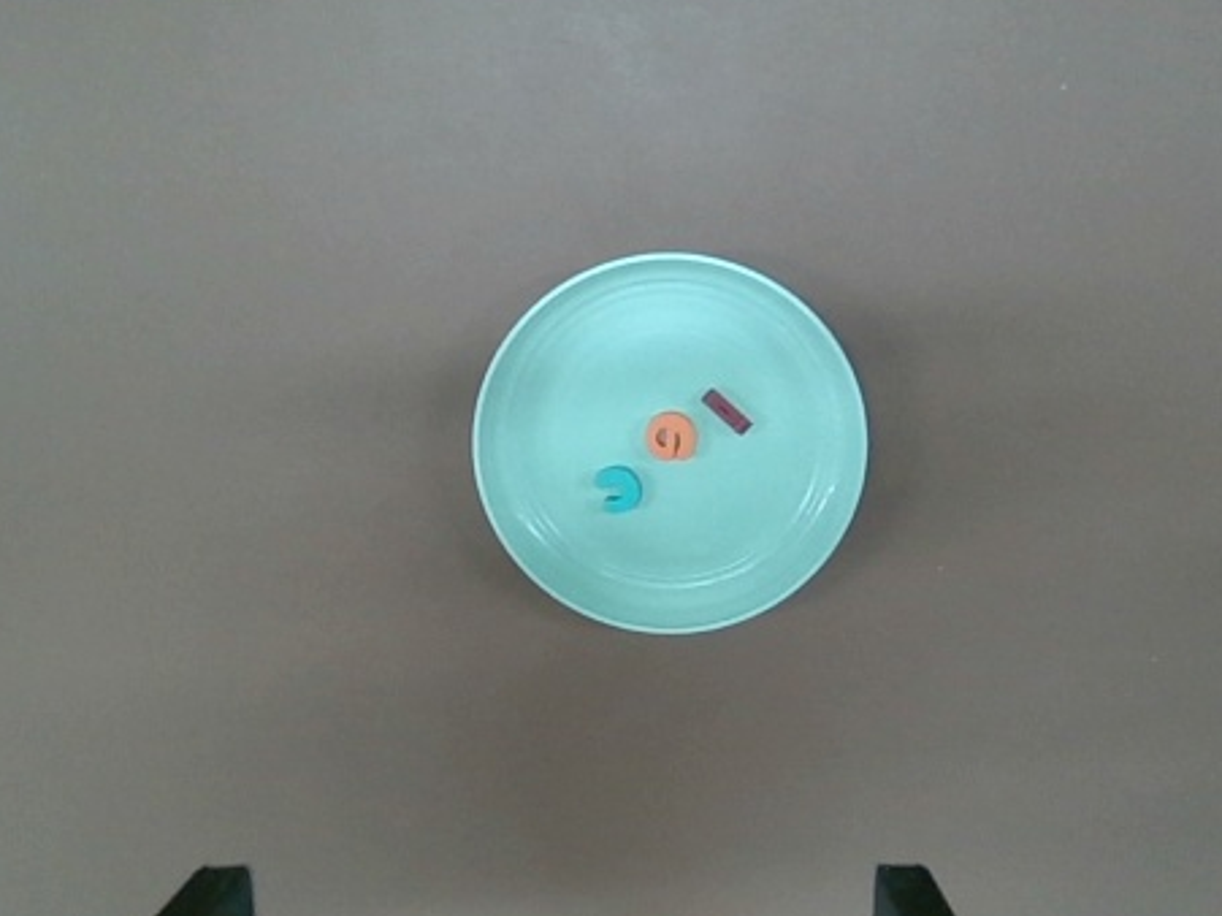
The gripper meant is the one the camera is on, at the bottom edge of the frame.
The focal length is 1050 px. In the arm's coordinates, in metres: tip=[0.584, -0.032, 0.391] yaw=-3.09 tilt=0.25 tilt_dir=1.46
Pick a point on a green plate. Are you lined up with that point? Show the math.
Green plate: at (621, 345)
Going straight down, the gripper lands at: (643, 362)
Error right in the picture ≈ -0.011 m
Error up in the picture ≈ 0.009 m
Picture right, in the arm's axes = (cos(yaw), sin(yaw)) = (cos(-3.09), sin(-3.09)) = (-0.999, -0.052)
Picture up, in the arm's axes = (-sin(yaw), cos(yaw)) = (0.052, -0.999)
Move = error right × picture right + error up × picture up = -0.011 × (-0.999, -0.052) + 0.009 × (0.052, -0.999) = (0.011, -0.008) m
Target = tip + move = (0.584, -0.032) + (0.011, -0.008) = (0.595, -0.040) m
Distance to move = √(0.011² + (-0.008)²) = 0.014 m
Lined up (within 0.02 m)? 0.014 < 0.02, so yes
